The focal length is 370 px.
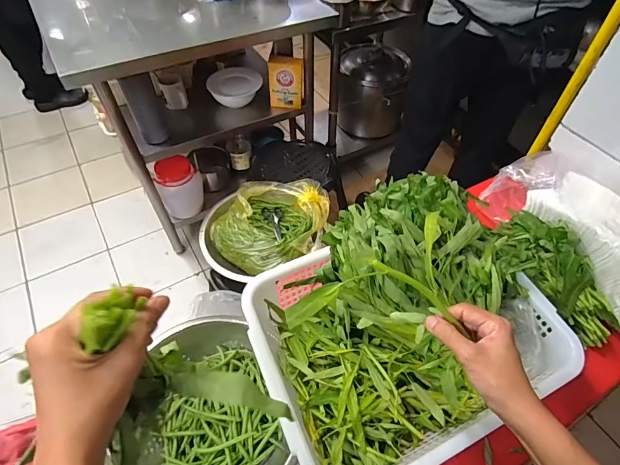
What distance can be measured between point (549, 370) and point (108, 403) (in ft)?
1.891

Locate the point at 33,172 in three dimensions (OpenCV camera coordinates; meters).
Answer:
(-1.382, -0.302, 1.984)

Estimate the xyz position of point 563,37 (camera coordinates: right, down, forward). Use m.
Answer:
(0.825, -0.633, 1.156)

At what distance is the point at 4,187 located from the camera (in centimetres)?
191.1

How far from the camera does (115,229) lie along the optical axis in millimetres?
1707

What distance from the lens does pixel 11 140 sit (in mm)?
2158

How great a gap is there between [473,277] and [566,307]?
20.4cm

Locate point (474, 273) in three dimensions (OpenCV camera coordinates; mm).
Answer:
(258, 64, 568)

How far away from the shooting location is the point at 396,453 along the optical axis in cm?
50.4

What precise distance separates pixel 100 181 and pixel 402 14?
155.5cm

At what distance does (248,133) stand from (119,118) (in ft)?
1.930

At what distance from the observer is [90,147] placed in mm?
2045

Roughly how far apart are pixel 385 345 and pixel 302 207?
609 mm

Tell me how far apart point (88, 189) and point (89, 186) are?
19 mm

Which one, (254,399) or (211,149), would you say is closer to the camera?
(254,399)

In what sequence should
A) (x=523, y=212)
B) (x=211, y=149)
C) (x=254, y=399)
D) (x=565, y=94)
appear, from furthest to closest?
(x=211, y=149), (x=565, y=94), (x=523, y=212), (x=254, y=399)

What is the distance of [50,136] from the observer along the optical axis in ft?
7.106

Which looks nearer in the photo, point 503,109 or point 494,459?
point 494,459

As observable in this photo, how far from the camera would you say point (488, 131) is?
138.0cm

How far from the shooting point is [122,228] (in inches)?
67.02

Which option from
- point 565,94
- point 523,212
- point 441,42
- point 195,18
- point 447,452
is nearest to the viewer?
point 447,452

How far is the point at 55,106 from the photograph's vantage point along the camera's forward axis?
7.554ft

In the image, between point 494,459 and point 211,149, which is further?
point 211,149
